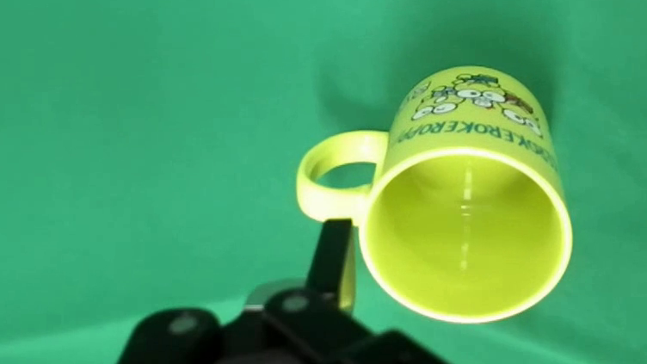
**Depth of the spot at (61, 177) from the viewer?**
40 cm

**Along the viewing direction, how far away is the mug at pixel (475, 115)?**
26 cm

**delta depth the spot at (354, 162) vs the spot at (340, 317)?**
22 cm

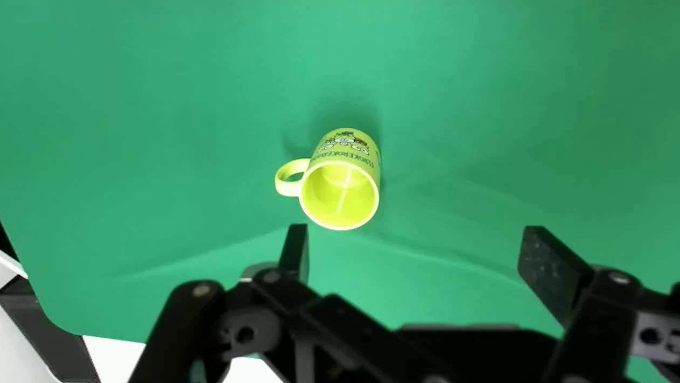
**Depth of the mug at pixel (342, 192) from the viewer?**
48 cm

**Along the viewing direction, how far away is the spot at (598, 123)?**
44 cm

